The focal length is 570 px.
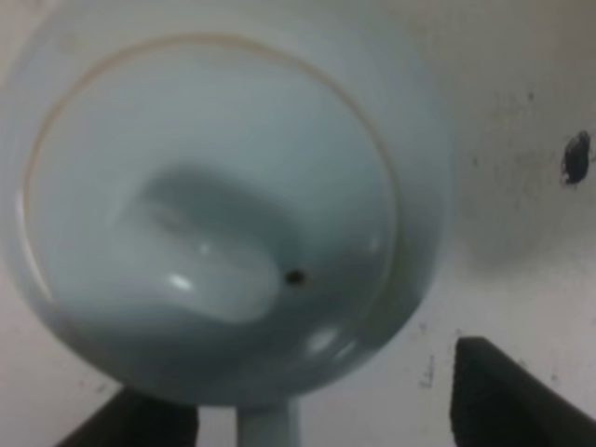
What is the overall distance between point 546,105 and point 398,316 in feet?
0.218

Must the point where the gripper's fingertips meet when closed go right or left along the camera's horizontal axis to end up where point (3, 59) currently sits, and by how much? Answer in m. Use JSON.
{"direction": "left", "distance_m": 0.073}

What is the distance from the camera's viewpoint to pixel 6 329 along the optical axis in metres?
0.160

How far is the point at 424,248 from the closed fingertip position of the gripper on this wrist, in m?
0.051

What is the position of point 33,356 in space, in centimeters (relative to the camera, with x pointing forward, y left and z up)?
(16.3, 7.6, -3.7)

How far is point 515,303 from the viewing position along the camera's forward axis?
6.23 inches

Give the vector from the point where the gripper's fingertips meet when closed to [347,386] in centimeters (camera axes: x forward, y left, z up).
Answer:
(4.7, -1.1, -1.7)

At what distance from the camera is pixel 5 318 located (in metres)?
0.159

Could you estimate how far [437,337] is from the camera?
162 millimetres

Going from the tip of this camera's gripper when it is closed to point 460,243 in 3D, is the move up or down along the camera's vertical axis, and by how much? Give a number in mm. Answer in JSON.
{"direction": "up", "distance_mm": 25}

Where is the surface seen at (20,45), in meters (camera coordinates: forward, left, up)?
(0.135, 0.066, 0.042)

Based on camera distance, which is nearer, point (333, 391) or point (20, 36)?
point (20, 36)

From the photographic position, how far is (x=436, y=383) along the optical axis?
16.6 cm

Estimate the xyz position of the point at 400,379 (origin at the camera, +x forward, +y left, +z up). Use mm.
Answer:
(102, -18, -28)

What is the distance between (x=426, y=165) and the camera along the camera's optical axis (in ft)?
0.475

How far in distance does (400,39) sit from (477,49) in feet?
0.060

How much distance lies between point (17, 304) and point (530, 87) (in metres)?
0.146

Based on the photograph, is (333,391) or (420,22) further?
(333,391)

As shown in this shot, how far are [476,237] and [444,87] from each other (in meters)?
0.041

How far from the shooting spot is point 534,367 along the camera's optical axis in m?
0.165

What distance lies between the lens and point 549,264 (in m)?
0.154

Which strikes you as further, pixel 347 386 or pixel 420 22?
pixel 347 386

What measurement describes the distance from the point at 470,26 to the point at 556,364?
9.8 cm

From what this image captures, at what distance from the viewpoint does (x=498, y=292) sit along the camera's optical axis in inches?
6.19

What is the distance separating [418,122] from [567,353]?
0.266ft
